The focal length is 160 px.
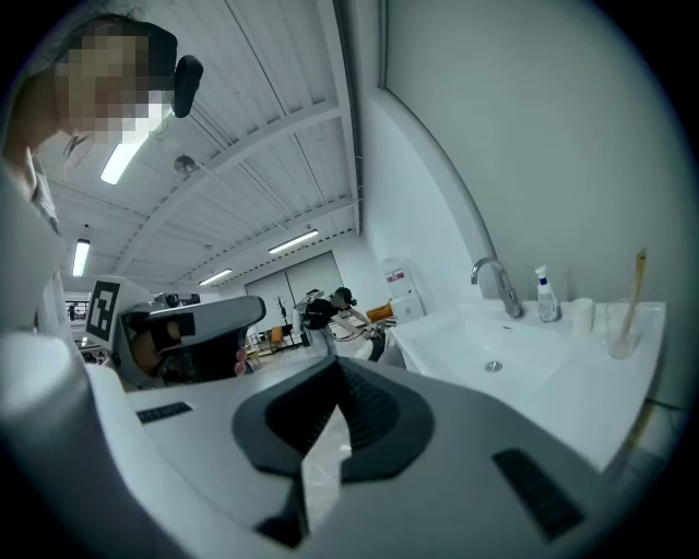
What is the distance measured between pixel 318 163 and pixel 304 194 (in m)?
0.747

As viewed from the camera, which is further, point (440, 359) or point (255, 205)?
point (255, 205)

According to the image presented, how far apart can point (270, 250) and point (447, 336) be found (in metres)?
3.796

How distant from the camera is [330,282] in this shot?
15.306 ft

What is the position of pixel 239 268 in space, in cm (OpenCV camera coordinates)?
(-300.3, -27.1, 433.7)

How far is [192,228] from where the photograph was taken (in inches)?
89.84

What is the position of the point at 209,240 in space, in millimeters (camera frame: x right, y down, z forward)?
(-2783, -762, 2837)

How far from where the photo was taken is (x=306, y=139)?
166.4cm

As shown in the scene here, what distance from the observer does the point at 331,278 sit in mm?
4669

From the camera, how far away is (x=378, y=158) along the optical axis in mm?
1512

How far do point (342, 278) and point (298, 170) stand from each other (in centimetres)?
303.5

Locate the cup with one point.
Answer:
(623,333)

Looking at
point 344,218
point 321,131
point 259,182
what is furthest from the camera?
point 344,218

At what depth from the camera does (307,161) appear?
2.039 m

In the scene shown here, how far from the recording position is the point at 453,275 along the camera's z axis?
98.6cm

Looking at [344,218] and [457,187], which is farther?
[344,218]

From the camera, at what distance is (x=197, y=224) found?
88.40 inches

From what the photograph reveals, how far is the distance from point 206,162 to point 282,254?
134.33 inches
